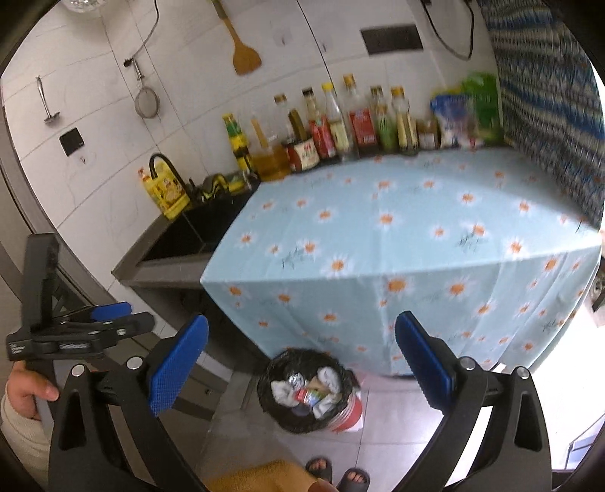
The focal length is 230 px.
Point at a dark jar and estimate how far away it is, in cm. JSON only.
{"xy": [304, 153], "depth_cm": 64.9}
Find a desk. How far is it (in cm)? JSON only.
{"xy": [397, 227], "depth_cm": 37.8}
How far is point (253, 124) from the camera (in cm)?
59.9
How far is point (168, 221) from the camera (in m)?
0.859
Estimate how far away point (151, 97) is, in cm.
62.6
